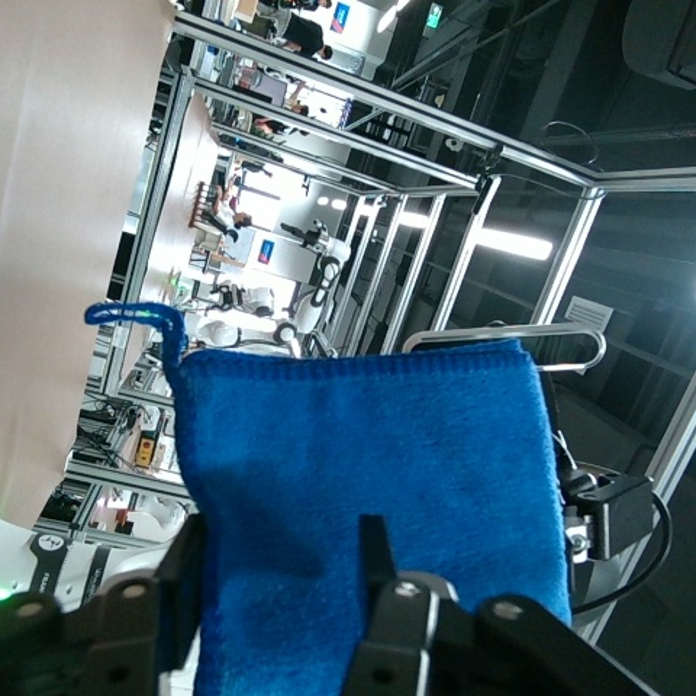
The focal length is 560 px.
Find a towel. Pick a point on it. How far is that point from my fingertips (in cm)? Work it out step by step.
Where the fingertips would meet: pixel (285, 566), depth: about 16.4 cm
Towel: pixel (429, 441), depth: about 17.0 cm
Forward = object depth - fingertip depth = 17.0 - 16.4 = 0.6 cm
Right of the fingertips: about 4.3 cm
Down from the fingertips: about -3.6 cm
Total distance = sqrt(forward^2 + right^2 + down^2) = sqrt(0.6^2 + 4.3^2 + (-3.6)^2) = 5.6 cm
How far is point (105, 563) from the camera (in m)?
0.852
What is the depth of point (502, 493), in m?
0.169
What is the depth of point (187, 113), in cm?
188.3
